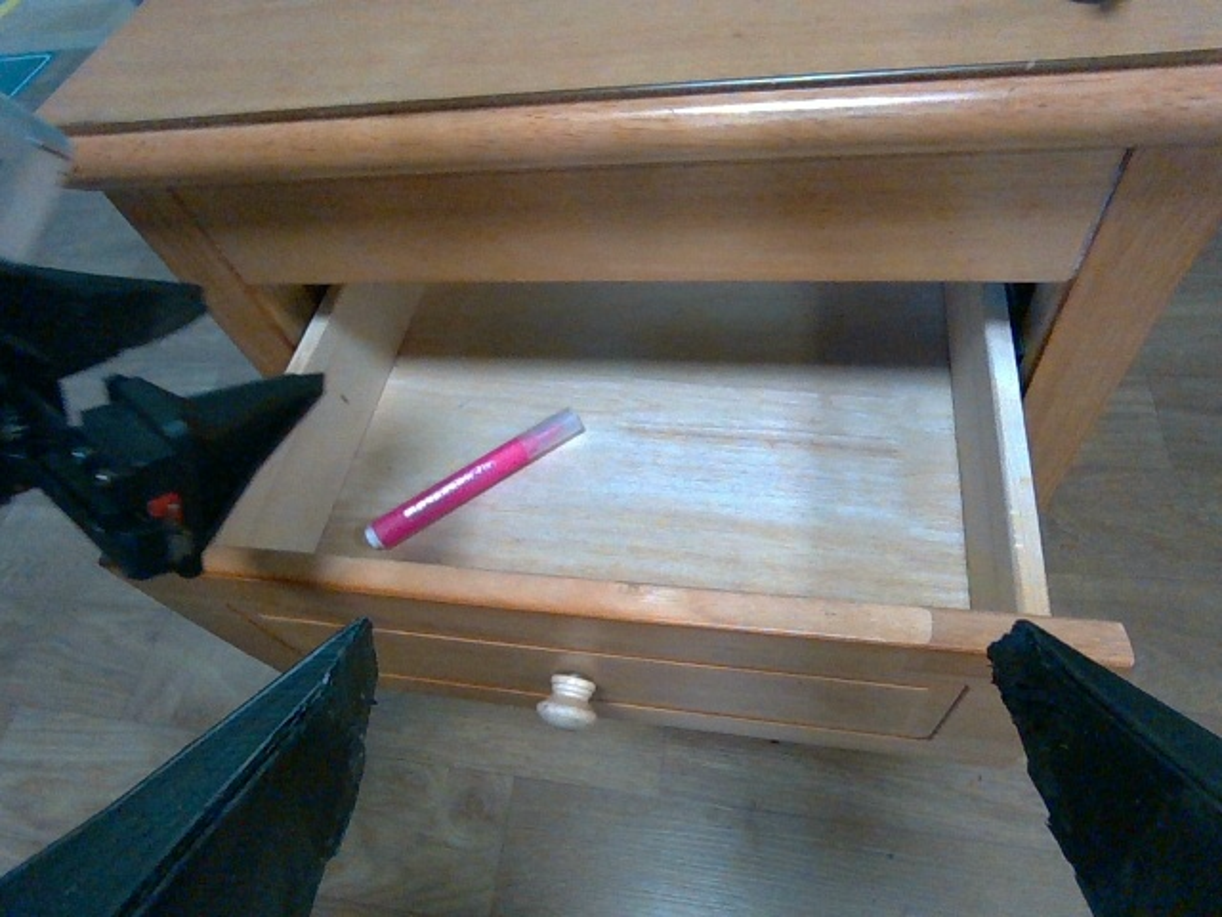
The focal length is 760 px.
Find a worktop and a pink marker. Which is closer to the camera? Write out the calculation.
Worktop: at (575, 46), depth ≈ 27.1 cm
Pink marker: at (474, 480), depth ≈ 41.0 cm
Compare the depths: 27.1 < 41.0
Answer: worktop
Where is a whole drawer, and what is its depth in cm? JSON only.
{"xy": [669, 608], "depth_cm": 24.8}
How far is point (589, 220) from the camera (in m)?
0.300
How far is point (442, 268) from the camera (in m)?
0.341
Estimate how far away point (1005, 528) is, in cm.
28.7
